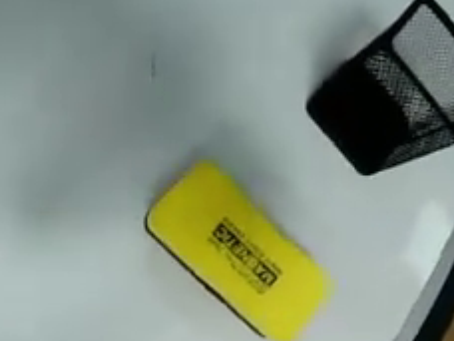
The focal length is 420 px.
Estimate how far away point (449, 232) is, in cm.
29.2
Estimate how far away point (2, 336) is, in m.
0.213
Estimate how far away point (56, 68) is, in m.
0.252
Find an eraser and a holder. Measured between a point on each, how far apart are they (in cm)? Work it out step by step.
Eraser: at (237, 254), depth ≈ 22.4 cm
Holder: at (401, 86), depth ≈ 20.4 cm
Difference across the image ≈ 13.0 cm
Depth difference = 22.4 − 20.4 = 2.0 cm
Straight-line distance = √(difference across the image² + depth difference²) = √(13.0² + 2.0²) = 13.2 cm
